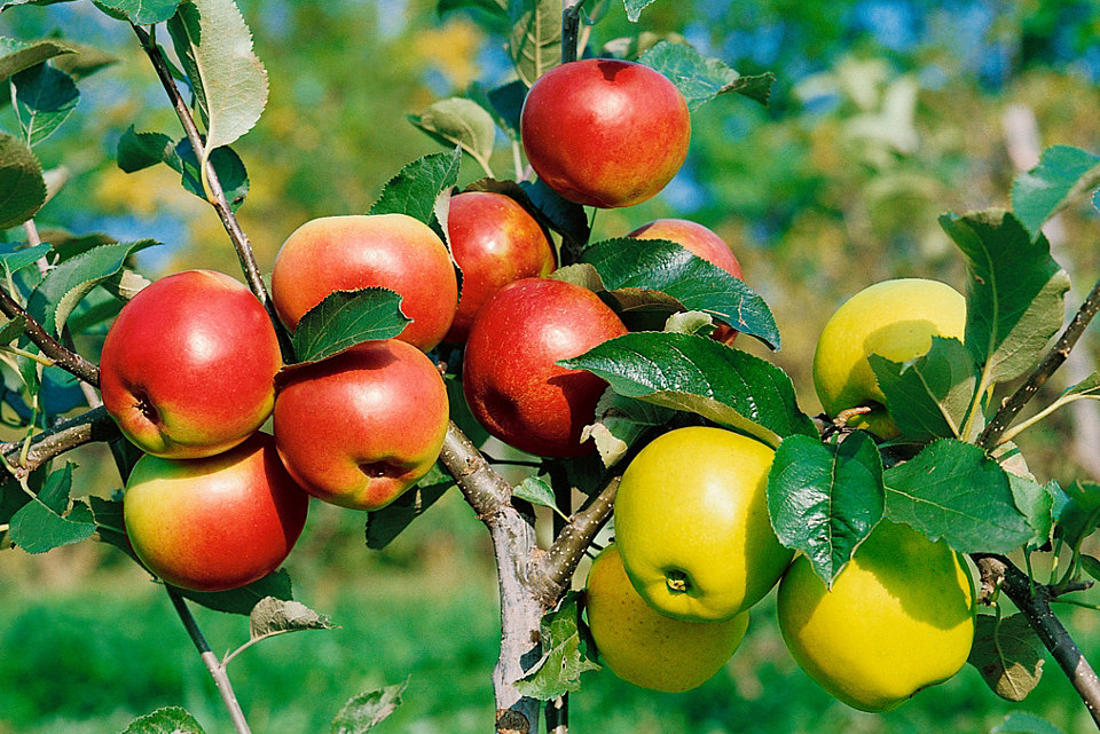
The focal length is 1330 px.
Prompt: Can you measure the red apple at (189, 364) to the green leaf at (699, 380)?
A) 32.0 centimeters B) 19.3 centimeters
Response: B

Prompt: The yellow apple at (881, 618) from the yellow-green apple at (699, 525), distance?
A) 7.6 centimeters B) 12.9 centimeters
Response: A

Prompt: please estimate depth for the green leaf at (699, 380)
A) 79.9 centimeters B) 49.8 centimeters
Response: B

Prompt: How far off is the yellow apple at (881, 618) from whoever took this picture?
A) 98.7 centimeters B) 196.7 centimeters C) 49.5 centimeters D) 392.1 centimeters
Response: C

